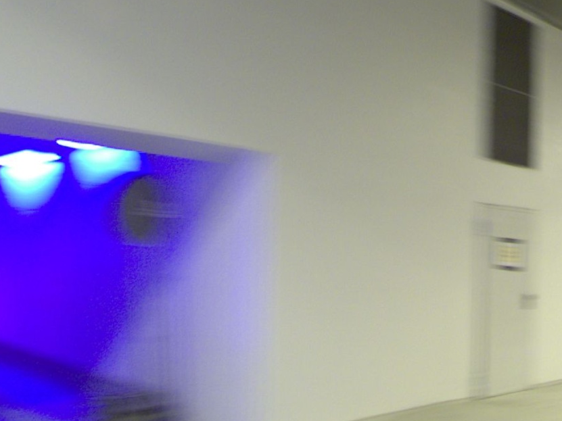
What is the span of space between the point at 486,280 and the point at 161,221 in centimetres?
348

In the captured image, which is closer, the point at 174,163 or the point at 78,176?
the point at 174,163

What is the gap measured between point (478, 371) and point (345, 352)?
1959 mm

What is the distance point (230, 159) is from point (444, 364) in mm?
2947

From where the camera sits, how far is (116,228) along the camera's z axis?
565 centimetres

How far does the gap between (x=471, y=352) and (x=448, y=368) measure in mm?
403

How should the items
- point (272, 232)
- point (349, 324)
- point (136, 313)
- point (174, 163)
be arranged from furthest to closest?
point (136, 313) → point (174, 163) → point (349, 324) → point (272, 232)

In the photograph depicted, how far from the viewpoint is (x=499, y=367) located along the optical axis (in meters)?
7.08

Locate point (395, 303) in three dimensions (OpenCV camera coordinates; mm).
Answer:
(1083, 848, 6230)

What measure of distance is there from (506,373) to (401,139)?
2877 mm

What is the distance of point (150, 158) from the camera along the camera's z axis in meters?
6.81

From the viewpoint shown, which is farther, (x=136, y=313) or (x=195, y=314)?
(x=136, y=313)

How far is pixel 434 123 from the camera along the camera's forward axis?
21.8 feet

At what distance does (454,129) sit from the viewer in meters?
6.83

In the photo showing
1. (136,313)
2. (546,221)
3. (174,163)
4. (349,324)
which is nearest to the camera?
(349,324)

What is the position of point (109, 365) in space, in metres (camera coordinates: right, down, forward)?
(-1.82, 1.60, 7.32)

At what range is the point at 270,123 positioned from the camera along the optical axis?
215 inches

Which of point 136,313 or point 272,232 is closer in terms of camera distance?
point 272,232

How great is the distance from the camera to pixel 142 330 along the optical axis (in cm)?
677

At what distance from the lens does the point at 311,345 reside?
5600mm

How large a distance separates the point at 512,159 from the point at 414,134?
159 cm

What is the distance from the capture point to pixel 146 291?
5706 millimetres

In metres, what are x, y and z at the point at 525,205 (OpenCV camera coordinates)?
(2.81, -0.06, 7.52)
